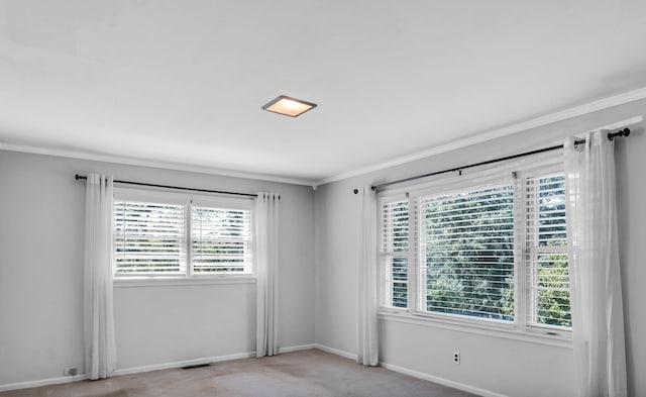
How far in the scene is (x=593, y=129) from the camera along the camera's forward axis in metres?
3.78

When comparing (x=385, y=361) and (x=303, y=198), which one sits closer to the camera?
(x=385, y=361)

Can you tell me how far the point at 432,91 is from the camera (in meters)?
3.47

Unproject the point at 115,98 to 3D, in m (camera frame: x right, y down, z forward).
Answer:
(-1.52, -0.73, 3.58)

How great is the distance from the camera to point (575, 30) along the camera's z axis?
8.41ft

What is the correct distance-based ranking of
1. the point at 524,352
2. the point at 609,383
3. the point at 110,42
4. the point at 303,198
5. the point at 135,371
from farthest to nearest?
1. the point at 303,198
2. the point at 135,371
3. the point at 524,352
4. the point at 609,383
5. the point at 110,42

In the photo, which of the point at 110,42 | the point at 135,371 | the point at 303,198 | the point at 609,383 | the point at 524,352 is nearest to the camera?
the point at 110,42

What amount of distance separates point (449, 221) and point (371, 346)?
181cm

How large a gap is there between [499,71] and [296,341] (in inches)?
194

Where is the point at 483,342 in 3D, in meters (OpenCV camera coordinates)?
(1.51, 1.35, 4.56)

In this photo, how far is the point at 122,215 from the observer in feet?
18.5

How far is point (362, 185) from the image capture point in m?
6.30

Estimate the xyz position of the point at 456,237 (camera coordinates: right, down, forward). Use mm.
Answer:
(1363, 401, 4965)

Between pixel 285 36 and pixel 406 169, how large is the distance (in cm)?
326

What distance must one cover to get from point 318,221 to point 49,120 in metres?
3.90

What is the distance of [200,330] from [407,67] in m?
4.37

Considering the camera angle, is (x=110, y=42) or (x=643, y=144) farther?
(x=643, y=144)

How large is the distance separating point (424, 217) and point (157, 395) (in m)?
3.25

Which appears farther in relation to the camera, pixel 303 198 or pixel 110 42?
pixel 303 198

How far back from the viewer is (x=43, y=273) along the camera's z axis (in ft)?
16.7

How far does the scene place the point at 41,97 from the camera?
140 inches

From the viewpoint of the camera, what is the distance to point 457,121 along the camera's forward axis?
13.9ft

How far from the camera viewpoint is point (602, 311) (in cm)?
347
